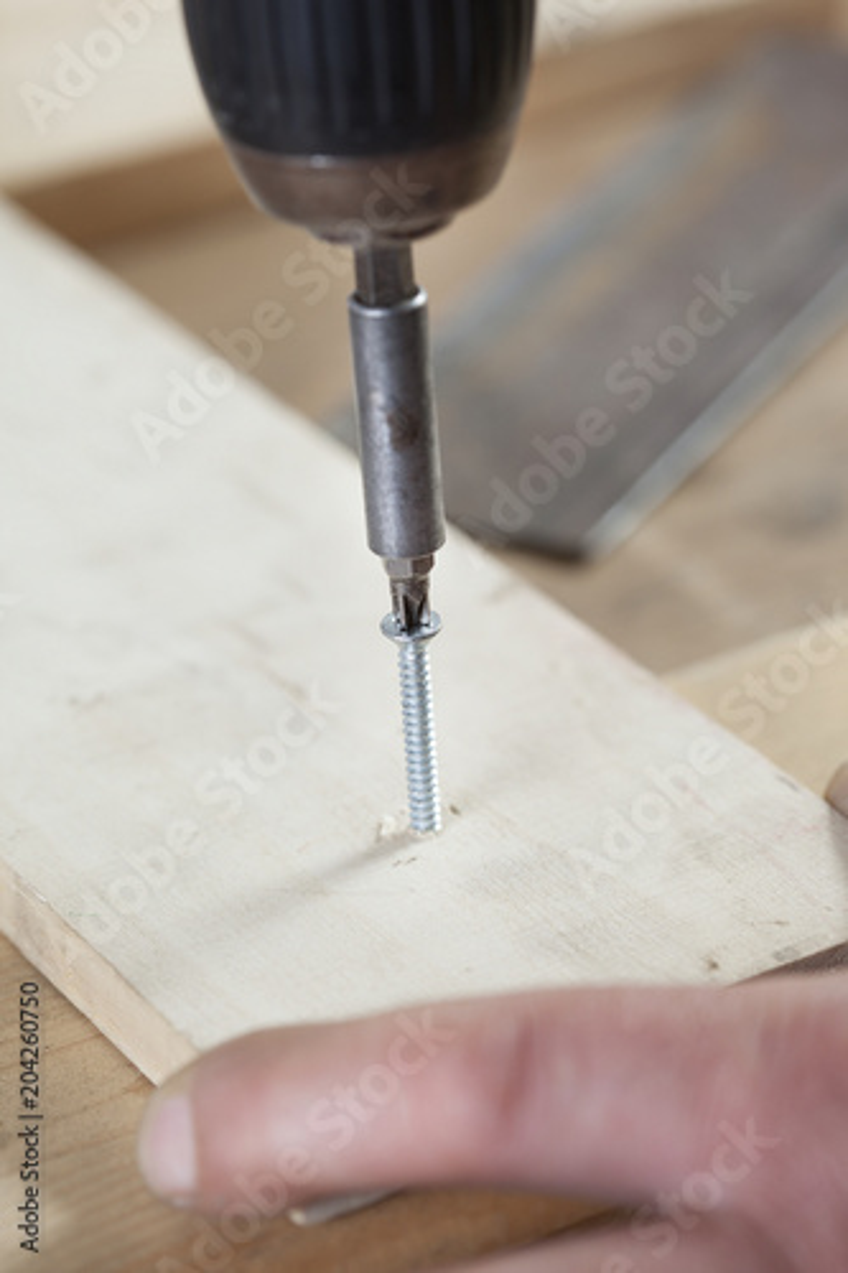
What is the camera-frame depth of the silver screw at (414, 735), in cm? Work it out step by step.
Opposite edges: (426, 614), (428, 833)
Physical span across the view ≈ 3.0 cm
Apparent span = √((428 - 426)² + (833 - 614)²) = 219 px
Focal length ≈ 3510 px
Distance = focal length × physical span / apparent span = 3510 × 3.0 / 219 = 48.1 cm
